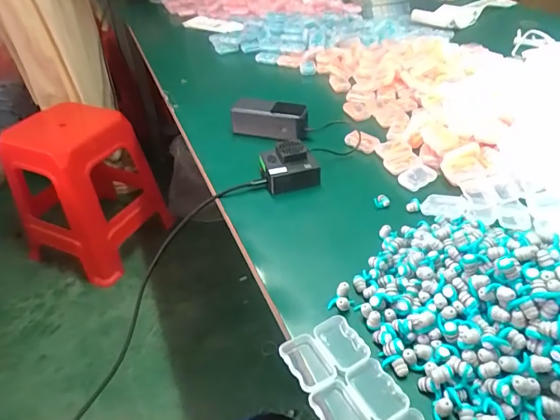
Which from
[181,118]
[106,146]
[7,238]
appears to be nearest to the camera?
[181,118]

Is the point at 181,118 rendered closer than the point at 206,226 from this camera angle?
Yes

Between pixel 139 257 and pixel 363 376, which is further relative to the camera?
pixel 139 257

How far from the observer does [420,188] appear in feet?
2.052

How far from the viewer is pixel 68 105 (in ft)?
5.656

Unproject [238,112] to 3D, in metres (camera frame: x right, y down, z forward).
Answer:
(-0.076, -0.178, 0.776)

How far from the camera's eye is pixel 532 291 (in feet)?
1.202

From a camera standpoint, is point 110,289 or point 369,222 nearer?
point 369,222

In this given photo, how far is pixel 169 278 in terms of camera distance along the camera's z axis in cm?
148.3

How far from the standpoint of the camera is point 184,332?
4.382 ft

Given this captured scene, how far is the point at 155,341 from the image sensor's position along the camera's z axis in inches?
51.73

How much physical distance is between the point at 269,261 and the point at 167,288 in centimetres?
100.9

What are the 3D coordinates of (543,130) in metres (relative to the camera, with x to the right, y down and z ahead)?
(0.388, -0.117, 0.606)

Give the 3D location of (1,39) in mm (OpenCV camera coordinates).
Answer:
(-1288, -790, 2013)

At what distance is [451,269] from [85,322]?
1.320 metres

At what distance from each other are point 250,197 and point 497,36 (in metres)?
1.022

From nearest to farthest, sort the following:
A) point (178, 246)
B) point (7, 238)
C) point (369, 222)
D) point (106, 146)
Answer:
point (369, 222), point (106, 146), point (178, 246), point (7, 238)

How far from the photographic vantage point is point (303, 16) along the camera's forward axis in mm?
1177

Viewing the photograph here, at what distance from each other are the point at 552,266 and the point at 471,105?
37.8cm

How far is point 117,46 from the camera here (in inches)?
93.47

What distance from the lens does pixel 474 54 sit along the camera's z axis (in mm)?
897

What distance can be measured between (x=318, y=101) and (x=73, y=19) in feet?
4.883

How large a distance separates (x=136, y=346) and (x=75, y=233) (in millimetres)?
483
